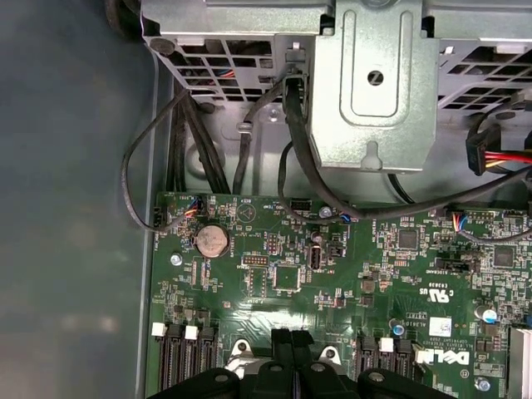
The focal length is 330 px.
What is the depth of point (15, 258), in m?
0.110
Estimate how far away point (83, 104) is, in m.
0.142
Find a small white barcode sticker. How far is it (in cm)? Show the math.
Location: (439, 327)
Opposite edges: (429, 326), (452, 327)
Apparent size = sqrt((452 - 429)^2 + (327 - 326)^2) = 23 px
Real size: about 1.4 cm
Distance = focal length * real size / apparent size = 330 * 1.4 / 23 = 20.1 cm
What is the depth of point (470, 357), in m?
0.200
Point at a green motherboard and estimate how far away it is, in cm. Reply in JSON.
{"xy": [250, 274], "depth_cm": 21.1}
